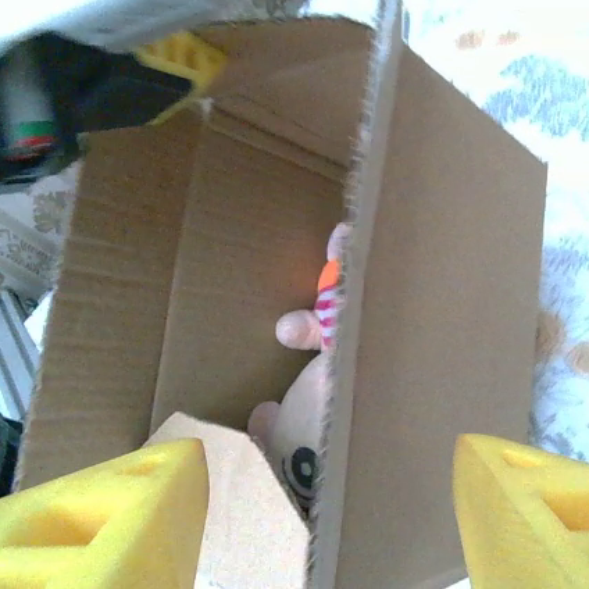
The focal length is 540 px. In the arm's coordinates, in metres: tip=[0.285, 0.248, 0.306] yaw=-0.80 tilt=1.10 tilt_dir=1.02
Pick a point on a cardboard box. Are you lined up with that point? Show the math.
Cardboard box: at (206, 214)
Going straight down, the gripper lands at: (546, 572)
Offset right in the picture ≈ -0.118 m
Offset up in the picture ≈ 0.166 m
Picture right, in the arm's axes = (cos(yaw), sin(yaw)) = (cos(-0.80), sin(-0.80)) = (0.697, -0.717)
Picture up, in the arm's axes = (-sin(yaw), cos(yaw)) = (0.717, 0.697)
Move = offset right × picture right + offset up × picture up = -0.118 × (0.697, -0.717) + 0.166 × (0.717, 0.697) = (0.037, 0.200) m
New position = tip + move = (0.285, 0.248) + (0.037, 0.200) = (0.322, 0.448) m
Length of the move = √(0.037² + 0.200²) = 0.203 m
Lined up (within 0.02 m)? 0.203 ≥ 0.02, so no
